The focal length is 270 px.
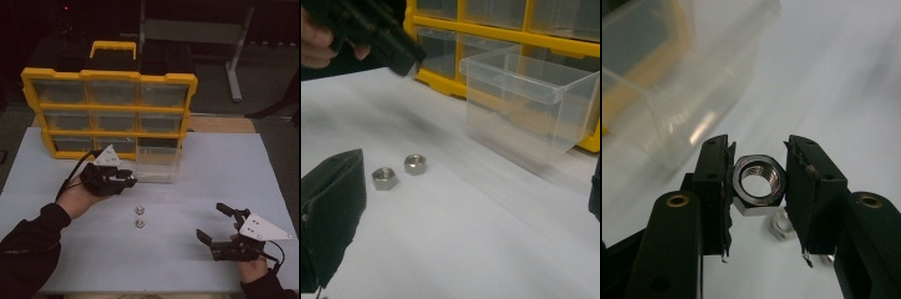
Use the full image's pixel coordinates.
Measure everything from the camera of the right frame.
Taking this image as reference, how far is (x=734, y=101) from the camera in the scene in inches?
10.11

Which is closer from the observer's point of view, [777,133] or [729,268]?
[729,268]

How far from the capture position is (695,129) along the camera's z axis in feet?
0.657

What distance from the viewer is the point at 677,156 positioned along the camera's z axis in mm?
190

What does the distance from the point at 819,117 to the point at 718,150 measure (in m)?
0.187

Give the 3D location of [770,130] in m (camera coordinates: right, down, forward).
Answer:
(0.017, -0.017, 0.247)

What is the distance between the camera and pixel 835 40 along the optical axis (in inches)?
12.79

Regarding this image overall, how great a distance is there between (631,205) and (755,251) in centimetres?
9.9

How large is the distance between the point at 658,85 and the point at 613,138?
66mm

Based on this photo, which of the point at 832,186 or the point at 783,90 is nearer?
the point at 832,186

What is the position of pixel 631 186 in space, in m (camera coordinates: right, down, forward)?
(-0.095, 0.029, 0.206)

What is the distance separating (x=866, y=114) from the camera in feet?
0.870

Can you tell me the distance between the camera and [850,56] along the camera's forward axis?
0.310 metres

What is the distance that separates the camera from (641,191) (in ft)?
0.673

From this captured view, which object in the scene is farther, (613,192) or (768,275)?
(613,192)

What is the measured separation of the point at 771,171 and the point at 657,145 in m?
0.107

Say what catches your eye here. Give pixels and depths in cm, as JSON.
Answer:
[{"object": "silver steel hex nut", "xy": [756, 184], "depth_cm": 21.5}]

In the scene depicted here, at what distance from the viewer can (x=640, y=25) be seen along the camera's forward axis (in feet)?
0.603
